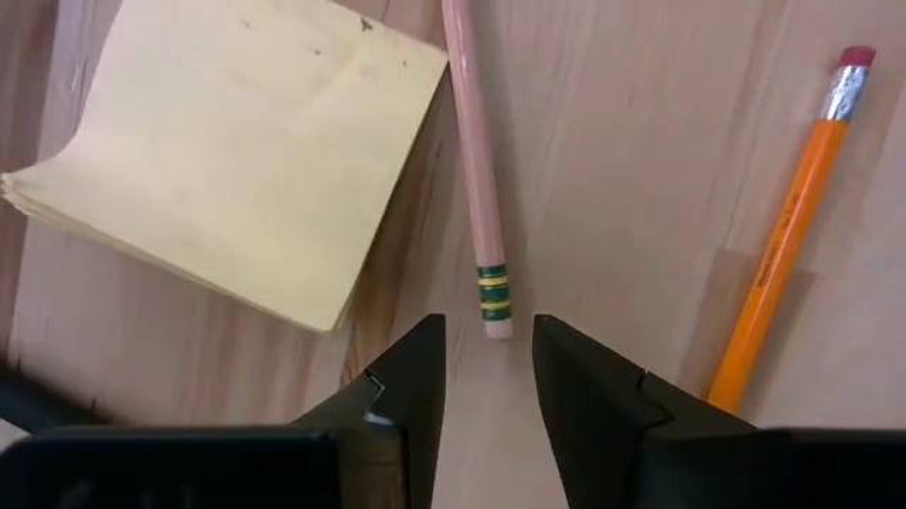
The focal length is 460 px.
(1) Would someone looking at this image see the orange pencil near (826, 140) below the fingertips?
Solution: no
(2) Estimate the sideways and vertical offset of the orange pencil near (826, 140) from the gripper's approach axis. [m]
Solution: right by 0.09 meters, up by 0.04 meters
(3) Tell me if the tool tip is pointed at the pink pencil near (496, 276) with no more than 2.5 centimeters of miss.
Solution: yes
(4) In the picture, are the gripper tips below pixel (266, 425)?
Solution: no
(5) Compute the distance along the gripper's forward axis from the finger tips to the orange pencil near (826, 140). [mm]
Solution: approx. 29 millimeters
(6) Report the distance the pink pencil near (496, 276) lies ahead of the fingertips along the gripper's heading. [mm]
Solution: approx. 14 millimeters
